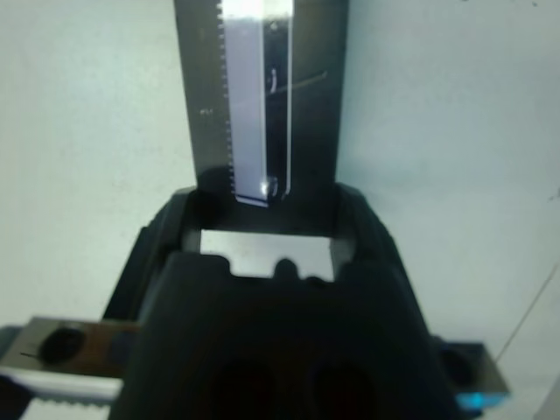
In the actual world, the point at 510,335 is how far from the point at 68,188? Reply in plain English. distance from the point at 510,335 to the point at 68,188 is roughly 30 cm
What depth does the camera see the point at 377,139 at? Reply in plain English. From the lens, the point at 377,139 is about 13 cm away.
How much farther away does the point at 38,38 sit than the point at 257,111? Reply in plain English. Along the depth axis, the point at 38,38 lies beyond the point at 257,111 by 4 cm.
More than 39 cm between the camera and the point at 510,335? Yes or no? no
